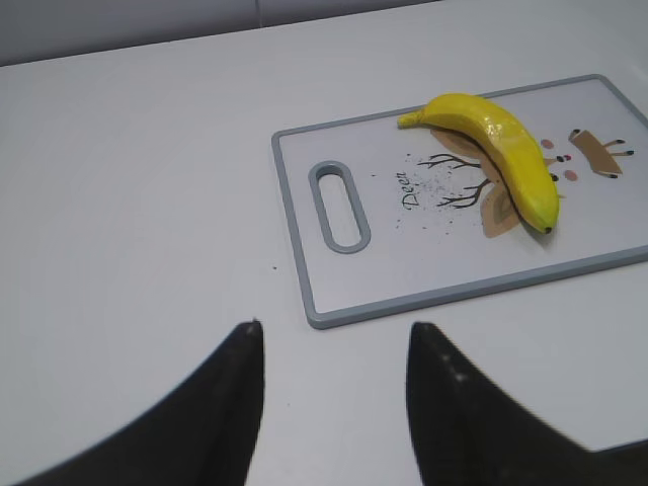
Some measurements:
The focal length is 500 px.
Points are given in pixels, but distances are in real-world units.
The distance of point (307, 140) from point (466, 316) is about 9 inches.
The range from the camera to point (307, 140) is 20 inches.
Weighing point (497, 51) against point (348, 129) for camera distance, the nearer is point (348, 129).
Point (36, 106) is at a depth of 22 inches.
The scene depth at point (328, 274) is 16 inches.
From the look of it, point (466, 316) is 15 inches from the camera.
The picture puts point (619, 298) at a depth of 15 inches.
